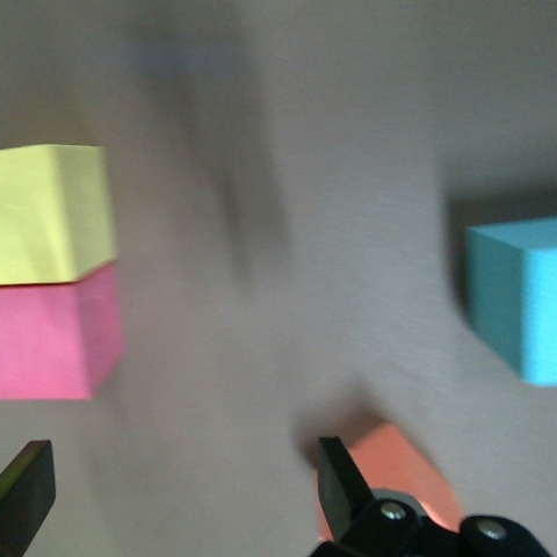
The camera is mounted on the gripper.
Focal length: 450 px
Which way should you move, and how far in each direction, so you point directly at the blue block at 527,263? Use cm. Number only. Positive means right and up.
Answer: 13.7, 6.4
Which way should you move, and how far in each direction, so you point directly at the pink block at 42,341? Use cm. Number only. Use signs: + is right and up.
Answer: -7.3, 2.3
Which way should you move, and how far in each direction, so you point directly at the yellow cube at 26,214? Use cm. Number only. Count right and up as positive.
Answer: -7.5, 8.5
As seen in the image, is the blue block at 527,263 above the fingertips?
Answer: yes
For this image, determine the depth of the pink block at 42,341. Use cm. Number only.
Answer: 21.8
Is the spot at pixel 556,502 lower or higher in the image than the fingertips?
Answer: lower
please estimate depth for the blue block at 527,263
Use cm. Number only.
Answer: 18.0
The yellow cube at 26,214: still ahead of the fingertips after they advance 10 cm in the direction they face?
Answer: no
